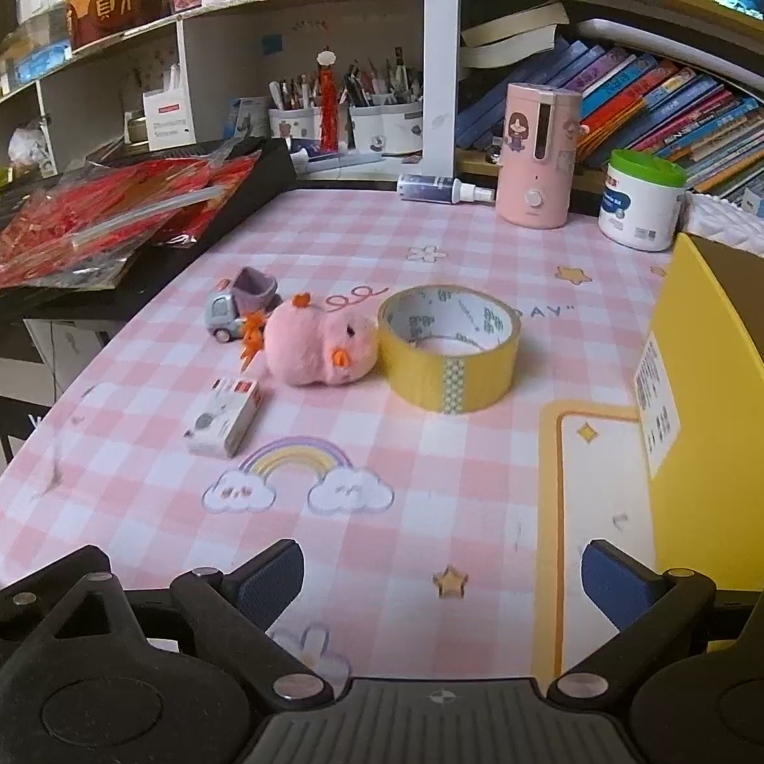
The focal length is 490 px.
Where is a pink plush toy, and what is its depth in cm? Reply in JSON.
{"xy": [311, 343], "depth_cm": 28.4}
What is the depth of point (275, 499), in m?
0.25
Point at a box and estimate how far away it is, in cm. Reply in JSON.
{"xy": [735, 513], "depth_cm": 15.4}
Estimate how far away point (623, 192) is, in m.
0.46
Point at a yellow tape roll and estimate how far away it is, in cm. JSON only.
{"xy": [448, 340], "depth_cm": 35.2}
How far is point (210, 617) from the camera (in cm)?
6.9
